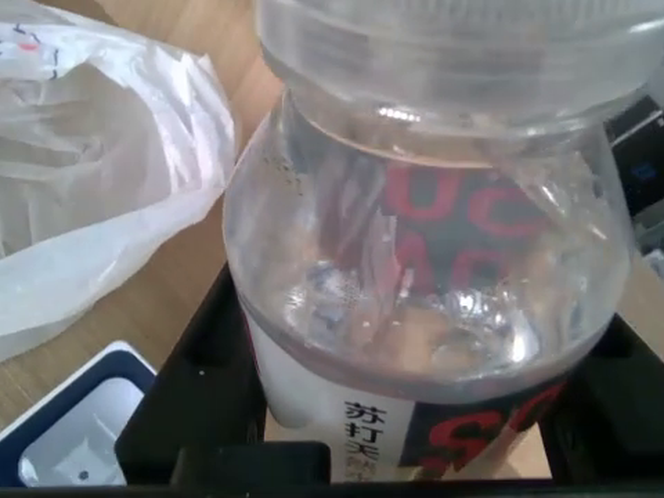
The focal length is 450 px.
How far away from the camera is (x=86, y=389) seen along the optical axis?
27.4cm

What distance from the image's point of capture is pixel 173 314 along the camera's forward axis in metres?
0.321

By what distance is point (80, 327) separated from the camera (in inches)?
11.34

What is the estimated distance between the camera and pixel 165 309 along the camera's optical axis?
0.319 m

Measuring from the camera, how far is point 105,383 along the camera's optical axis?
0.280 m

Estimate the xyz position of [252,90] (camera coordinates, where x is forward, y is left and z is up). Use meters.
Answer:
(0.362, 0.063, 0.127)

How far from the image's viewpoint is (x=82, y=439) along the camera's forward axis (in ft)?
0.861

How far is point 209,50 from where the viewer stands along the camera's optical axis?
1.186 ft

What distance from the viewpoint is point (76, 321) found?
0.289 m

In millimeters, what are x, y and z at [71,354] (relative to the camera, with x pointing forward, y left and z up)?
(279, 158, -64)

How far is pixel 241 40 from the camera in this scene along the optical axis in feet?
1.143
